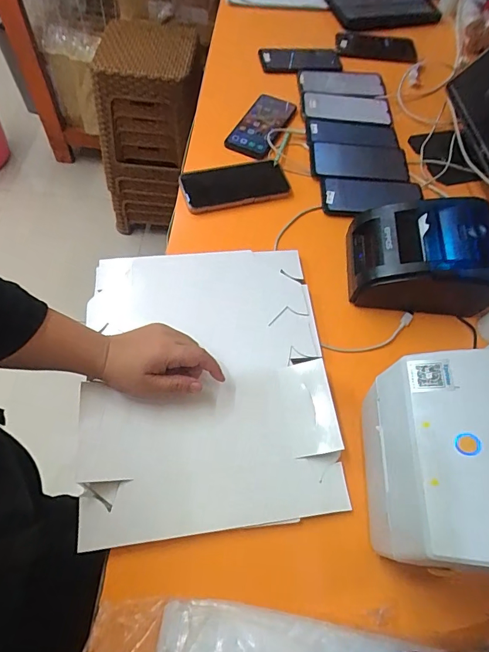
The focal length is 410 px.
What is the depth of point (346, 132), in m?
0.72
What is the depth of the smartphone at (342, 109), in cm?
76.0
